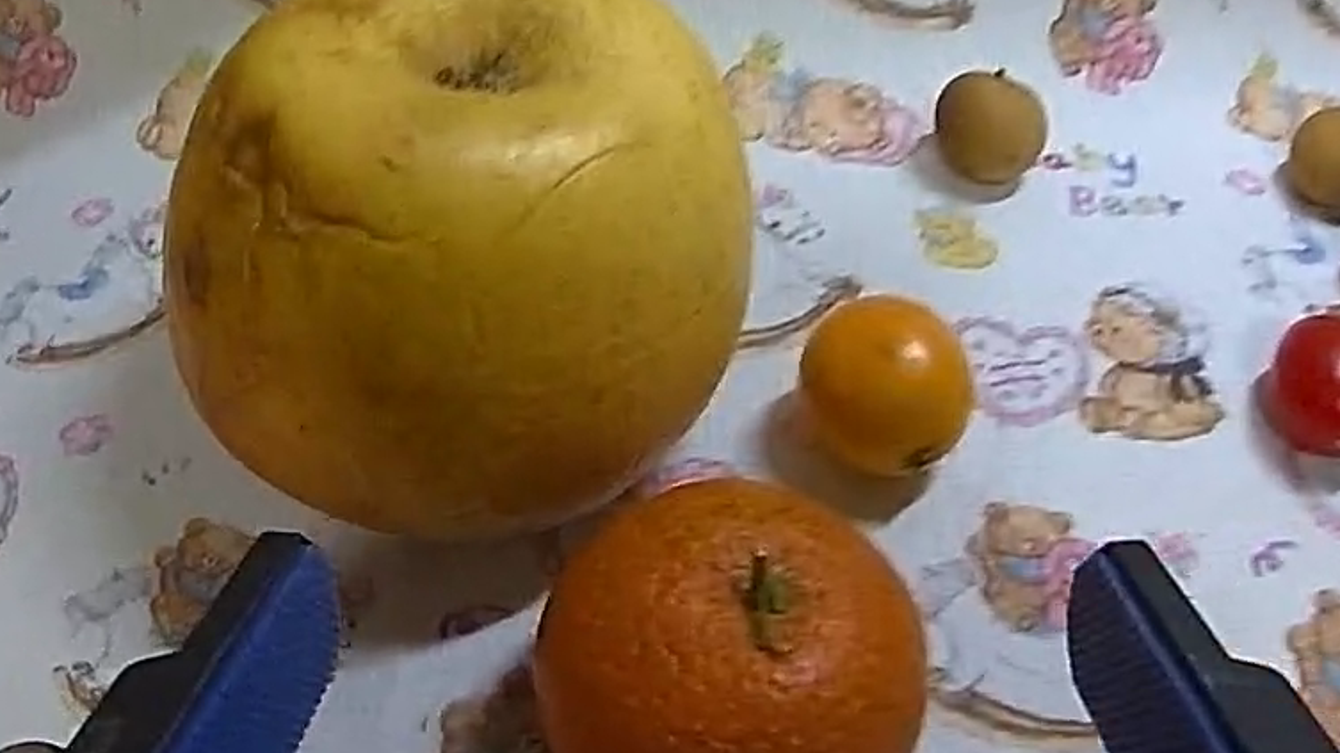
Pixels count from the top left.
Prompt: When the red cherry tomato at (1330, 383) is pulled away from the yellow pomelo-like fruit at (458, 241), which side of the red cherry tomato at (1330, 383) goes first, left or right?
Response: Right

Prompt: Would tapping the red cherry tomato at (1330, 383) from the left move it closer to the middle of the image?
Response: No

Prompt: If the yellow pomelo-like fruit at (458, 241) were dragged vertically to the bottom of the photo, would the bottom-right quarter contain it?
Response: No

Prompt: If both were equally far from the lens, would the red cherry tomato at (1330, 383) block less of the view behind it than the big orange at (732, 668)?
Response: Yes

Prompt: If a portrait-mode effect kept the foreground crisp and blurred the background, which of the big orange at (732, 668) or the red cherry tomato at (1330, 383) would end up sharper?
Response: The big orange

